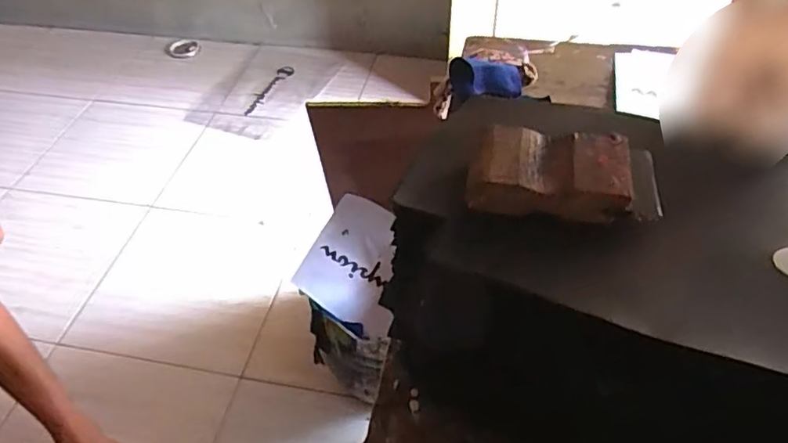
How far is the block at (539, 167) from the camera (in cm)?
32.0
